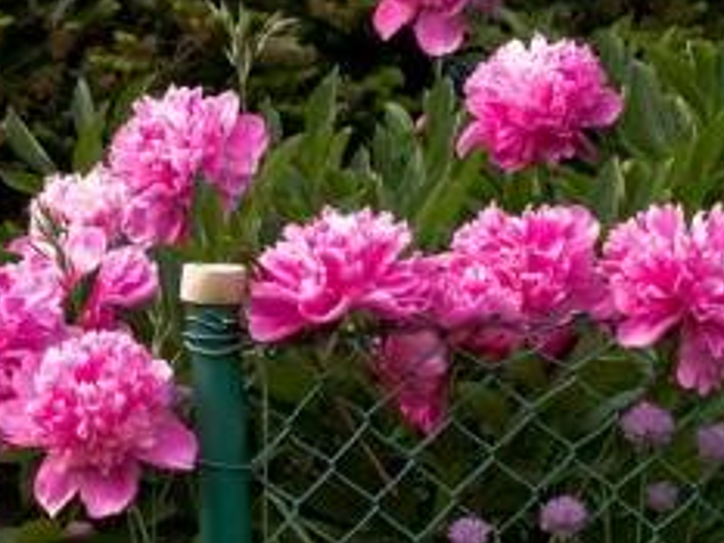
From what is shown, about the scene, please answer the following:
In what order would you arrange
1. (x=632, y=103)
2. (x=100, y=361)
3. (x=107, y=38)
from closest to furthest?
(x=100, y=361)
(x=632, y=103)
(x=107, y=38)

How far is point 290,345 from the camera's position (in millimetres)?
5672

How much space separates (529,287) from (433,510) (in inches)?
19.1

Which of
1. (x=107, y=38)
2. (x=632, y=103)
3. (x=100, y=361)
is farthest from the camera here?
(x=107, y=38)

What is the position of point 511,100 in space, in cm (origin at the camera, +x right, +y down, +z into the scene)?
(18, -20, 622)

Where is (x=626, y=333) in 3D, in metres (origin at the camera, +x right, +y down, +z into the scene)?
(0.28, 0.07, 5.56)

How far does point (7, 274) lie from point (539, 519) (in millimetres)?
711

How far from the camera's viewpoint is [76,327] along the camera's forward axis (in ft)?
19.0

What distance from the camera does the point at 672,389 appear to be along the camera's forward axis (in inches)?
235

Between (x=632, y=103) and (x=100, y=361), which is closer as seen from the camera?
(x=100, y=361)

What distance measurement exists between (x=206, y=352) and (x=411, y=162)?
43.3 inches

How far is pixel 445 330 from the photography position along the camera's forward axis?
569 cm

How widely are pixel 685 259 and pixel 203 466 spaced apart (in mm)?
555

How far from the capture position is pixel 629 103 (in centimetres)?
675

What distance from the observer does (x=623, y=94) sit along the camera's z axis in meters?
6.75

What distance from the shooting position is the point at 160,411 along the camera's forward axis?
5.43 m

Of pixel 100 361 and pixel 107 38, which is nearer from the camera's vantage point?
pixel 100 361

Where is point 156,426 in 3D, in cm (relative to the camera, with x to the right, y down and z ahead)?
(-21, 16, 543)

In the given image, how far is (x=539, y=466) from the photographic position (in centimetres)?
598

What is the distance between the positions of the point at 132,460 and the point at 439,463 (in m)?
0.58

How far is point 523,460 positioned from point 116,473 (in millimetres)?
700

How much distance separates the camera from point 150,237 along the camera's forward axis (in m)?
6.11
